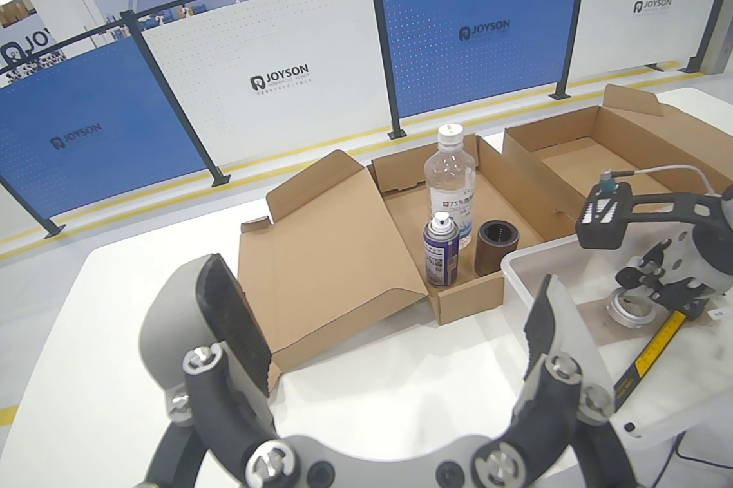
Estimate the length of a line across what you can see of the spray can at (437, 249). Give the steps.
True span ≈ 4.2 cm
Endpoints: (424, 249), (458, 249)
Span in the image = 458 − 424 = 34 px
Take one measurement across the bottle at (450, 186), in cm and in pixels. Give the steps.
True span ≈ 6.1 cm
Endpoints: (427, 186), (474, 186)
Span in the image = 474 − 427 = 47 px
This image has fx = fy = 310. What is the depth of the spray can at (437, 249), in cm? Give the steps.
Distance = focal length × true span / span in the image = 310 × 4.2 / 34 = 38.3 cm
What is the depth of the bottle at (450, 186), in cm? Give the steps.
Distance = focal length × true span / span in the image = 310 × 6.1 / 47 = 40.2 cm
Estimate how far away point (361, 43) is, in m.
2.091
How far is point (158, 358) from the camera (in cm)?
8.4
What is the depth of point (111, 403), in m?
0.389
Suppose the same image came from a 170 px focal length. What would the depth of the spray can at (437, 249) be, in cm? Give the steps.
Distance = focal length × true span / span in the image = 170 × 4.2 / 34 = 21.0 cm
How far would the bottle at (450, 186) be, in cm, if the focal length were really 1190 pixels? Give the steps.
Distance = focal length × true span / span in the image = 1190 × 6.1 / 47 = 154.4 cm
